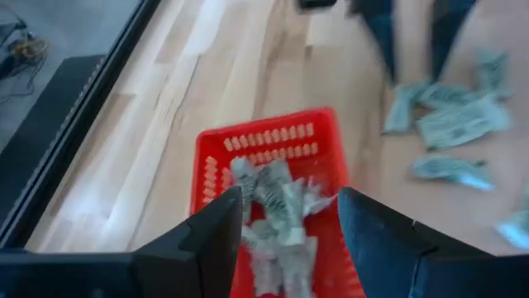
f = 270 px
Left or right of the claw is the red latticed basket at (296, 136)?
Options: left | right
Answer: right
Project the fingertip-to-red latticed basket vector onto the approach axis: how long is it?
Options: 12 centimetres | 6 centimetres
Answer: 12 centimetres
